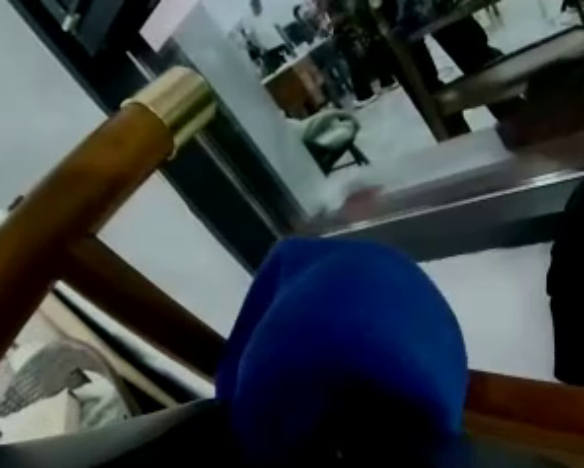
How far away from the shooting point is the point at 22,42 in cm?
34.9

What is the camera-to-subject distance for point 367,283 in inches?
3.41

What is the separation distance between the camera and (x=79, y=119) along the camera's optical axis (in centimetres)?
42.3

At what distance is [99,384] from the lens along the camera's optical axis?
1.826ft

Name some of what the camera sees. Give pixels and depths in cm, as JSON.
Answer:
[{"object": "blue cloth", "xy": [342, 384], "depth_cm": 7.7}]

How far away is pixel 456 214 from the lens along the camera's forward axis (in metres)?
0.486

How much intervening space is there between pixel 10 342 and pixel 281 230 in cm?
67.4

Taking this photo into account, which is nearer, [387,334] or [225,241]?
[387,334]

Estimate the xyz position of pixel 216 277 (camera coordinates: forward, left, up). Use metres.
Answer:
(0.593, 0.155, -0.089)

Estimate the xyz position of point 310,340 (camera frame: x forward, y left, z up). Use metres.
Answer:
(0.082, -0.006, -0.030)

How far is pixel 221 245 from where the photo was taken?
2.024 feet

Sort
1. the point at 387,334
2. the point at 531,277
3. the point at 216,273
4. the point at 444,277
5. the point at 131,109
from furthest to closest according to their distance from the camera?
1. the point at 216,273
2. the point at 444,277
3. the point at 531,277
4. the point at 131,109
5. the point at 387,334

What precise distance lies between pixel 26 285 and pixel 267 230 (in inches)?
25.13

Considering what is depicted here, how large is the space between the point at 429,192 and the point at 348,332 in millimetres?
579

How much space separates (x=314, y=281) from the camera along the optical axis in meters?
0.092

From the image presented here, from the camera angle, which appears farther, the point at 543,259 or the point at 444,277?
the point at 444,277

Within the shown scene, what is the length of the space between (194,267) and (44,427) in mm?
490

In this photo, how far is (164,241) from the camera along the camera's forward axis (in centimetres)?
52.0
